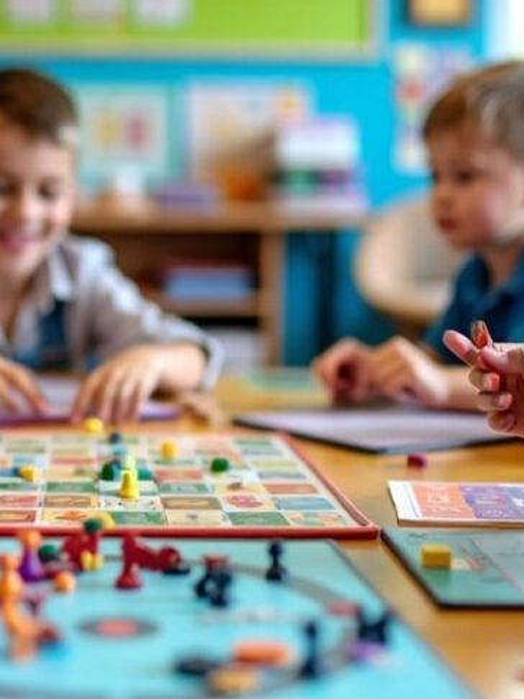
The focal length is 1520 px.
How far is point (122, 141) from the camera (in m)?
4.410
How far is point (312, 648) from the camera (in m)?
0.746
